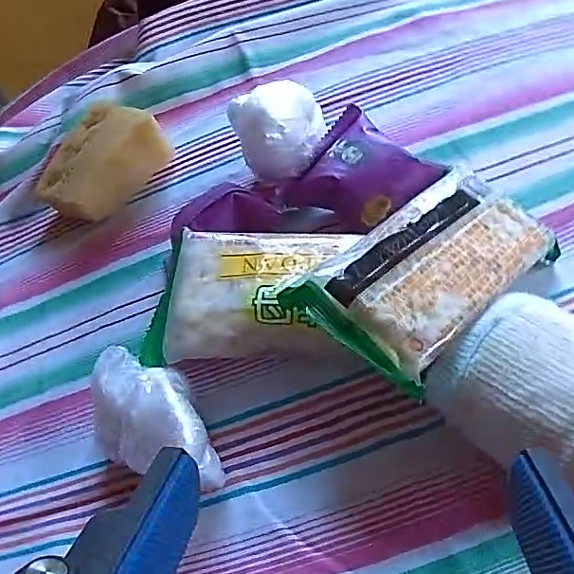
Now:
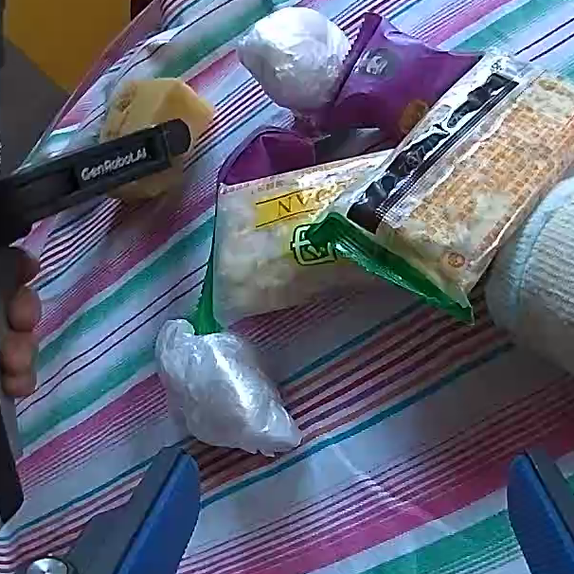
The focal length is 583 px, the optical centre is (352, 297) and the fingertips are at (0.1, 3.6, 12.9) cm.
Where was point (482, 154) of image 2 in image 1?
[445, 258]
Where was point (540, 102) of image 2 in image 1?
[496, 223]
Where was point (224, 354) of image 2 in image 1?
[174, 389]
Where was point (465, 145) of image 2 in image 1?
[432, 247]
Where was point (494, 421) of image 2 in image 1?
[410, 491]
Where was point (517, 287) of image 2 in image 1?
[460, 376]
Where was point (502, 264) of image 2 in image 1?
[449, 355]
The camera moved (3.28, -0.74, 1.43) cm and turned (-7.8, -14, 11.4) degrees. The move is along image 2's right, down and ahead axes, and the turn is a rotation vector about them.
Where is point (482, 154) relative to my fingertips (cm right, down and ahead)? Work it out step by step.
In image 1: (445, 258)
Lens distortion: small
Without the rotation = (445, 258) rotated by (7.8, 14, -11.4) degrees = (584, 137)
Disparity in x = 584 - 482 = 102 px
Pixels from centre = 584 - 352 = 232 px
Depth = (focal length * move right - pixels from centre * move ahead) / disparity = (583 * 3.28 - 232 * 1.43) / 102 = (1912.24 - 331.76) / 102 = 1580.48 / 102 = 15.5 cm
Right of the camera ~ 3.6 cm
Down from the camera ~ -4.0 cm
Offset = (right, down, depth) - fingertips = (3.6, -4.0, 15.5) - (0.1, 3.6, 12.9) = (3.5, -7.6, 2.6) cm
Between the fingers? no
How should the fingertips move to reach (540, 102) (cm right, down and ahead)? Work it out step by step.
In image 1: (496, 223)
Lens distortion: too large to triangulate
Depth by eye ~ 17.5 cm
Right of the camera ~ 6.1 cm
Down from the camera ~ -6.3 cm
Offset = (right, down, depth) - fingertips = (6.1, -6.3, 17.5) - (0.1, 3.6, 12.9) = (6.0, -9.9, 4.6) cm
Between the fingers? no
